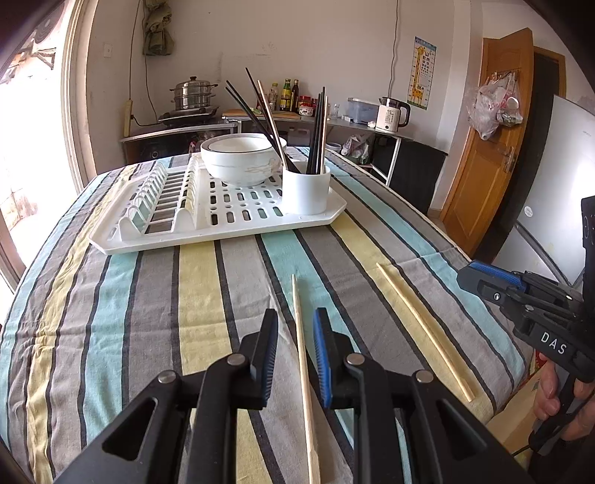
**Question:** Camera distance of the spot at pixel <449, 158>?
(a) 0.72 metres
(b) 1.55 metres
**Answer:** (b) 1.55 metres

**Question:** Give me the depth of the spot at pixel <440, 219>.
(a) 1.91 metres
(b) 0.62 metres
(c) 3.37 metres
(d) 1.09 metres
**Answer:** (a) 1.91 metres

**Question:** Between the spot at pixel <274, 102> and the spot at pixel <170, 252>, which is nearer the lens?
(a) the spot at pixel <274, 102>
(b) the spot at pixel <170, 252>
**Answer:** (b) the spot at pixel <170, 252>

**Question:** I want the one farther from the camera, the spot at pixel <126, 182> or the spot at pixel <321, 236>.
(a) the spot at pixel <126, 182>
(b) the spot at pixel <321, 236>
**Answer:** (a) the spot at pixel <126, 182>

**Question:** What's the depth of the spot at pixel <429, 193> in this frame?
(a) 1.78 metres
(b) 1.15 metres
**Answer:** (a) 1.78 metres

